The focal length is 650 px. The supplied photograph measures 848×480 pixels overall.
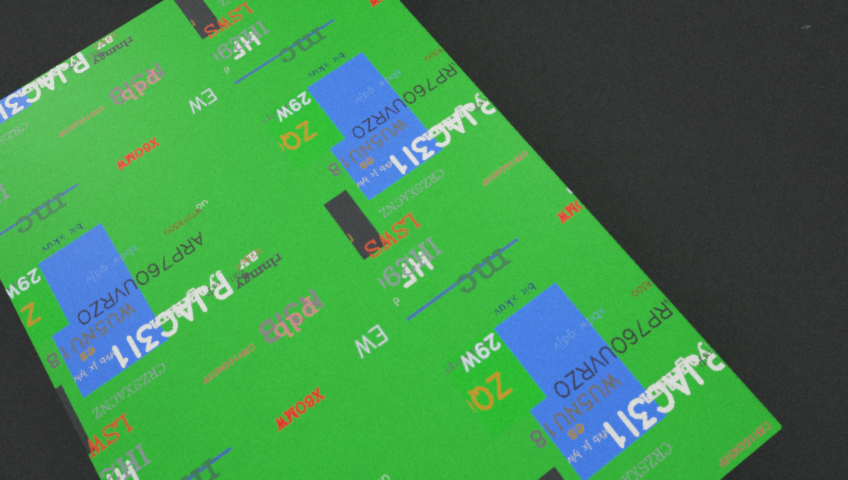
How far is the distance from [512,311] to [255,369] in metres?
0.074

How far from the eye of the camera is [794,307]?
207mm

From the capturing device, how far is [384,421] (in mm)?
177

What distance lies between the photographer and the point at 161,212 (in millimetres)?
203

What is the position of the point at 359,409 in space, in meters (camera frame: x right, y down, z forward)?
(-0.018, 0.046, 0.179)

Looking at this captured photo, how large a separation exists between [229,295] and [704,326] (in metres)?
0.148

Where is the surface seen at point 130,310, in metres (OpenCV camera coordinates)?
(-0.087, 0.021, 0.193)

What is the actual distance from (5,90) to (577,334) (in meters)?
0.238

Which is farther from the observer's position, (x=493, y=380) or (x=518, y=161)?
(x=518, y=161)

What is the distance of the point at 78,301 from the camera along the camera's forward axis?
7.69 inches

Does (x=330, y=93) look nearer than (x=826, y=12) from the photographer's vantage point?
Yes

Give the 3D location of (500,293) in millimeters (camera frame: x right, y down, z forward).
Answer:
(22, 15, 186)

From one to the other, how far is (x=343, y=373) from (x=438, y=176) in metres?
0.065

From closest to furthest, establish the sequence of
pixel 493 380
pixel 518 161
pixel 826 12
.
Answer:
1. pixel 493 380
2. pixel 518 161
3. pixel 826 12

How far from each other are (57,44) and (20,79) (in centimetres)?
2.0

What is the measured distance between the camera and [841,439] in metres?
0.193

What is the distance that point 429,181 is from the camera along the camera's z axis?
19.9 cm

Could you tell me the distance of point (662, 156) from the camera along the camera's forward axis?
0.227 m

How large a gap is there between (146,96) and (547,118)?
138 mm

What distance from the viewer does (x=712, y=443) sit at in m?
0.169

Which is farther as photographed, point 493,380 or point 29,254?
point 29,254

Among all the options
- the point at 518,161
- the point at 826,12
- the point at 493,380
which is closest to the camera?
the point at 493,380

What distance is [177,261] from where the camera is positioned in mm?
197
